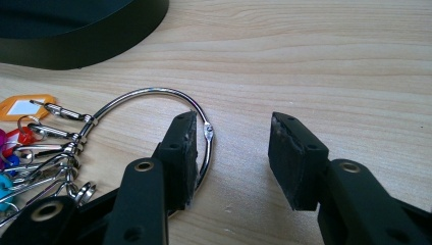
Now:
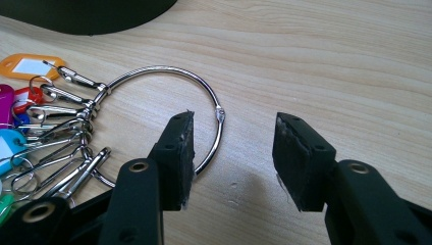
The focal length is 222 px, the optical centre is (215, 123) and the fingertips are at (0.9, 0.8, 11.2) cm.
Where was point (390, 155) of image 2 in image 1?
[414, 155]
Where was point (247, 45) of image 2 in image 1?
[235, 53]
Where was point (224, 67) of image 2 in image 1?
[212, 80]
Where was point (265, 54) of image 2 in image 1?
[255, 60]
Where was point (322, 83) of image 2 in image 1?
[321, 81]
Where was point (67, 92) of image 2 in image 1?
[53, 128]
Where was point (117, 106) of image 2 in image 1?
[104, 136]
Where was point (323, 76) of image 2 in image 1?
[322, 73]
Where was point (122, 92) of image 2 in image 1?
[109, 120]
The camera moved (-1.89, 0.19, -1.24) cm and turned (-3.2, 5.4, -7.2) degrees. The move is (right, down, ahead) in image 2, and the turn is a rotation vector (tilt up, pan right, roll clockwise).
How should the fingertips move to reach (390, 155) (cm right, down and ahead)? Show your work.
Match in image 1: (414, 155)
Lens distortion: small
Without the rotation = (414, 155) rotated by (3.2, -5.4, 7.2) degrees = (373, 162)
Shift in x = 373 − 390 = -17 px
Pixels from centre = 373 − 215 = 158 px
Depth = (focal length × move right − pixels from centre × move ahead) ÷ shift = (222 × (-1.89) − 158 × (-1.24)) ÷ (-17) = (-419.58 − (-195.92)) ÷ (-17) = -223.66 ÷ (-17) = 13.2 cm
Right of the camera ≈ 10.6 cm
Down from the camera ≈ 2.0 cm
Offset = (right, down, depth) − fingertips = (10.6, 2.0, 13.2) − (0.9, 0.8, 11.2) = (9.7, 1.2, 2.0) cm
Between the fingers? no
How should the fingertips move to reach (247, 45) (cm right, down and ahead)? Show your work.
Match in image 1: (235, 53)
Lens distortion: small
Without the rotation = (235, 53) rotated by (3.2, -5.4, 7.2) degrees = (224, 41)
Shift in x = 224 − 247 = -23 px
Pixels from centre = 224 − 215 = 9 px
Depth = (focal length × move right − pixels from centre × move ahead) ÷ shift = (222 × (-1.89) − 9 × (-1.24)) ÷ (-23) = (-419.58 − (-11.16)) ÷ (-23) = -408.42 ÷ (-23) = 17.8 cm
Right of the camera = (x − centre x) × depth ÷ focal length = (247 − 215) × 17.8 ÷ 222 = 2.6 cm
Down from the camera = (y − centre y) × depth ÷ focal length = (45 − 123) × 17.8 ÷ 222 = -6.3 cm
Offset = (right, down, depth) − fingertips = (2.6, -6.3, 17.8) − (0.9, 0.8, 11.2) = (1.7, -7.1, 6.6) cm
Between the fingers? no
